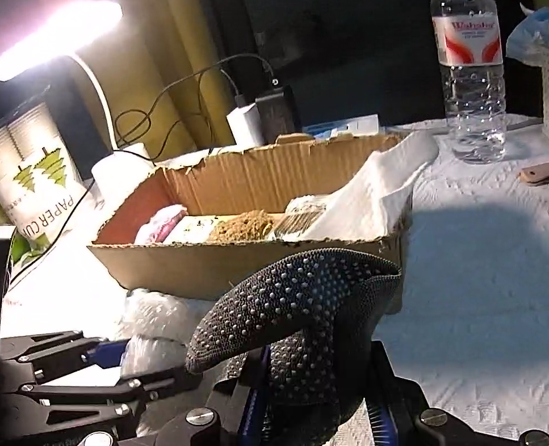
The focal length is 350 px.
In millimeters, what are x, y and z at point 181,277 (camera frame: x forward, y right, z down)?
(252, -69, 39)

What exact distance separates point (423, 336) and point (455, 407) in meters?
0.050

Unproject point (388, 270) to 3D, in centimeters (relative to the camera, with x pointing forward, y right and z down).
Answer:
(10.4, 3.5, 1.5)

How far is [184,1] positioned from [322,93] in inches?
15.93

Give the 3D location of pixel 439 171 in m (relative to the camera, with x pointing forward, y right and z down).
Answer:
(0.327, 0.166, -0.056)

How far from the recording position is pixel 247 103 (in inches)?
17.04

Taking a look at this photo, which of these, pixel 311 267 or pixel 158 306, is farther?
pixel 158 306

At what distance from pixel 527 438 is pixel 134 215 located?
0.355 m

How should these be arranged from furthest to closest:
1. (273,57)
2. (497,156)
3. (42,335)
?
(273,57)
(497,156)
(42,335)

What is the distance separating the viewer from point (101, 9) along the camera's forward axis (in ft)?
0.924

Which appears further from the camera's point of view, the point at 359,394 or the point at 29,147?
the point at 29,147

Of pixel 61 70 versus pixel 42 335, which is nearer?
pixel 42 335

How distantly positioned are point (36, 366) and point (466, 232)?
0.318 meters

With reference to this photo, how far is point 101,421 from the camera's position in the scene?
124 millimetres

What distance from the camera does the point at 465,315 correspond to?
7.19 inches

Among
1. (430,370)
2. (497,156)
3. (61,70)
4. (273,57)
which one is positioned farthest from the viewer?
(273,57)

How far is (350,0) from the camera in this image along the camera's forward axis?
67.1 cm

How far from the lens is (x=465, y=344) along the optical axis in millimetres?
167

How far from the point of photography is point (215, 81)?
62.5cm

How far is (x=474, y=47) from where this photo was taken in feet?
0.825

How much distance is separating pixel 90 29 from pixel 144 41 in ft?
0.946

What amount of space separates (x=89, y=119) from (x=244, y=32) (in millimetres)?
401

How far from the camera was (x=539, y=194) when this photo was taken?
24.5 centimetres
